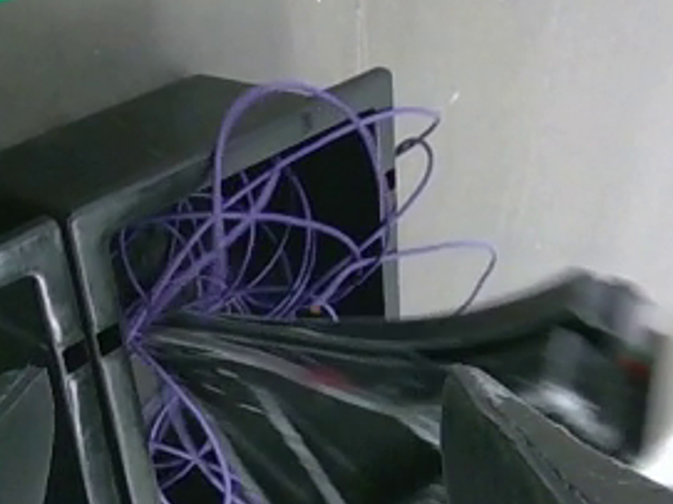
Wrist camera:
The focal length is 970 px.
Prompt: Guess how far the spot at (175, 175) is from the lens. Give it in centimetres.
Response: 23.6 centimetres

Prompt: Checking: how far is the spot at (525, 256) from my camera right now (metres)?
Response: 0.566 metres

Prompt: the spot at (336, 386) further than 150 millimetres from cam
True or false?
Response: true

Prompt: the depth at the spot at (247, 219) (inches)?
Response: 10.7 inches

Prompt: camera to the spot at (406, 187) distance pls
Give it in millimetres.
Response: 457 millimetres

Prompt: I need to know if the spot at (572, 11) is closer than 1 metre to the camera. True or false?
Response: true

